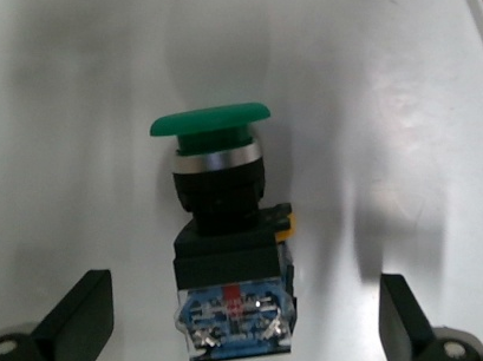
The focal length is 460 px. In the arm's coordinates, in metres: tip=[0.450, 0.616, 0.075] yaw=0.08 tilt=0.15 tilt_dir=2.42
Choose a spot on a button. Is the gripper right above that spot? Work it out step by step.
Button: at (222, 223)
Where the gripper would land: (250, 284)
Error right in the picture ≈ -0.005 m
Error up in the picture ≈ 0.027 m
Picture right, in the arm's axes = (cos(yaw), sin(yaw)) = (cos(0.08), sin(0.08)) = (0.997, 0.080)
Picture up, in the arm's axes = (-sin(yaw), cos(yaw)) = (-0.080, 0.997)
Move = error right × picture right + error up × picture up = -0.005 × (0.997, 0.080) + 0.027 × (-0.080, 0.997) = (-0.007, 0.027) m
Target = tip + move = (0.450, 0.616) + (-0.007, 0.027) = (0.443, 0.643) m
Distance to move = √((-0.007)² + 0.027²) = 0.028 m
Lined up (within 0.02 m)? 0.028 ≥ 0.02, so no
